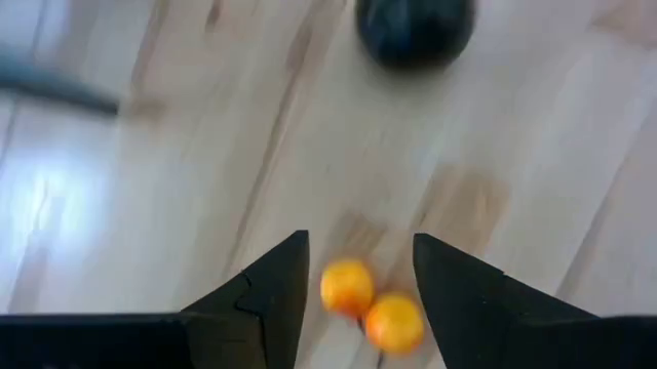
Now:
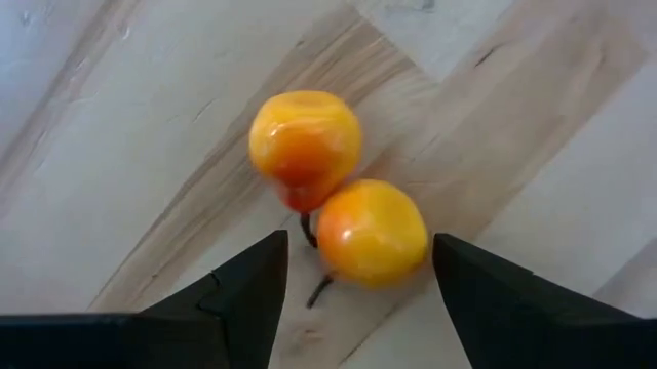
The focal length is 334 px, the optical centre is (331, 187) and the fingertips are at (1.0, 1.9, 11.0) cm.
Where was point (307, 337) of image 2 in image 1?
out of view
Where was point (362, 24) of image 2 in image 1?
[357, 218]
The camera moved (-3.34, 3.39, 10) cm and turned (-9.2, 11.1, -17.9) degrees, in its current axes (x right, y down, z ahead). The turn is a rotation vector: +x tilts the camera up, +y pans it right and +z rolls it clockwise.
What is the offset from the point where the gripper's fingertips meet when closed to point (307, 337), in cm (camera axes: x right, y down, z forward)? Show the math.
In image 1: out of view, so can't triangulate
Depth by eye: about 11.7 cm
Right of the camera = (x - centre x) * depth / focal length = (307 - 331) * 11.7 / 334 = -0.8 cm
Down from the camera = (y - centre y) * depth / focal length = (337 - 187) * 11.7 / 334 = 5.3 cm
From the fingertips = (right, down, depth) - fingertips = (-0.8, 5.3, 11.7) - (1.0, 1.9, 11.0) = (-1.8, 3.4, 0.7) cm
Would closing now pinch that exact spot? no
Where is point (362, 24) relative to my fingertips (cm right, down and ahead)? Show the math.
In image 1: (357, 218)
Lens distortion: small
Corrected for the turn = (357, 218) rotated by (9.2, -11.1, 17.9) degrees = (291, 161)
Parallax in y = 161 - 24 = 137 px
Pixels from centre = 161 - 187 = -26 px
Depth = (focal length * move down - pixels from centre * move ahead) / parallax = (334 * 3.39 - (-26) * 10) / 137 = (1132.26 - (-260)) / 137 = 1392.26 / 137 = 10.2 cm
Right of the camera = (x - centre x) * depth / focal length = (362 - 331) * 10.2 / 334 = 0.9 cm
Down from the camera = (y - centre y) * depth / focal length = (24 - 187) * 10.2 / 334 = -5.0 cm
From the fingertips = (right, down, depth) - fingertips = (0.9, -5.0, 10.2) - (1.0, 1.9, 11.0) = (-0.1, -6.9, -0.8) cm
Would closing now pinch that exact spot? no
